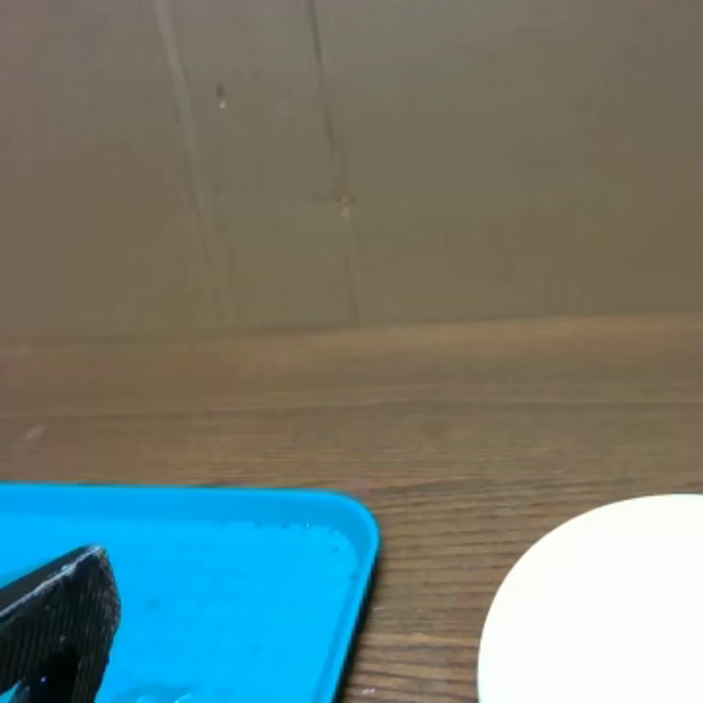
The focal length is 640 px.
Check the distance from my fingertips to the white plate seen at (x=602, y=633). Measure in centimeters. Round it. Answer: Straight-line range from the fingertips to the white plate seen at (x=602, y=633): 24cm.
